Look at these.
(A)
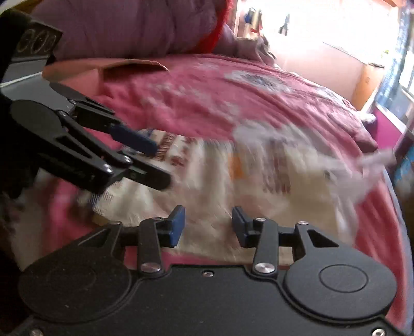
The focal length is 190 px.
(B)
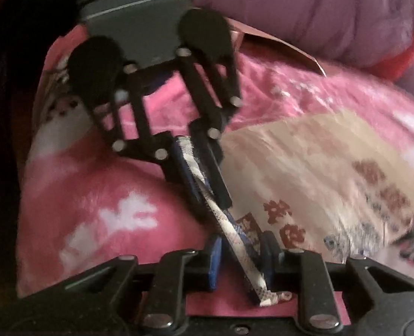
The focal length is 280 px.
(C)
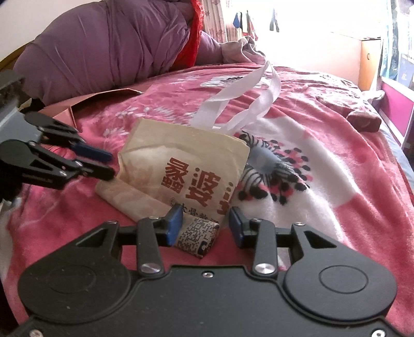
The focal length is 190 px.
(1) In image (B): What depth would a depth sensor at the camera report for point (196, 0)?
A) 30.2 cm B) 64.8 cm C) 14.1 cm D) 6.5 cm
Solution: B)
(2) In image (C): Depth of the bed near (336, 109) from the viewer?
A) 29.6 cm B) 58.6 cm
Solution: A)
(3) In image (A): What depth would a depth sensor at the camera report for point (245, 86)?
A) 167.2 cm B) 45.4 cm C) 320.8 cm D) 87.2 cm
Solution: B)
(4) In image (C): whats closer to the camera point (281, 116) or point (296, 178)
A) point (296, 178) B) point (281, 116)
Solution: A)
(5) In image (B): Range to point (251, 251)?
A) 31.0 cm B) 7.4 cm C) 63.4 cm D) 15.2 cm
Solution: D)
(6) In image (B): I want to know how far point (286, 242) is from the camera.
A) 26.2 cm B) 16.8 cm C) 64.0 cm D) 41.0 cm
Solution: B)
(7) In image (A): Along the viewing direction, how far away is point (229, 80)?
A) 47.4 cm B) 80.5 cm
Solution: A)
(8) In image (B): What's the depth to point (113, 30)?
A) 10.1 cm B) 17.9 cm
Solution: B)
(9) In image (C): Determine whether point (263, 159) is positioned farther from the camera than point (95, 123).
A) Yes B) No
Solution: B)
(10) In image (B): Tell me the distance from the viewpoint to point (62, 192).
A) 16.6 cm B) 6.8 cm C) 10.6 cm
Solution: A)
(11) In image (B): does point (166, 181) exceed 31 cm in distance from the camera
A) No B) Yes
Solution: A)
